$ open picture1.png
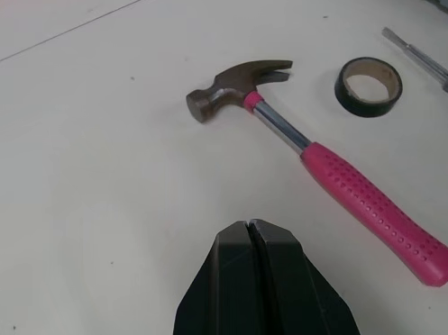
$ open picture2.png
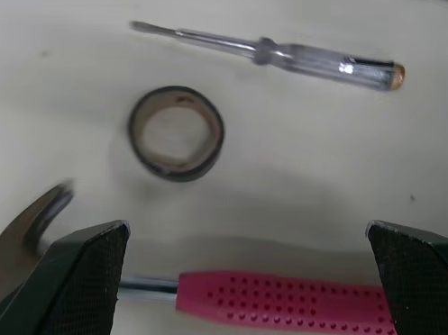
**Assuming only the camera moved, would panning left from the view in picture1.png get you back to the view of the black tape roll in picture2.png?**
no

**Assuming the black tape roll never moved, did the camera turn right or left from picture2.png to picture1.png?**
left

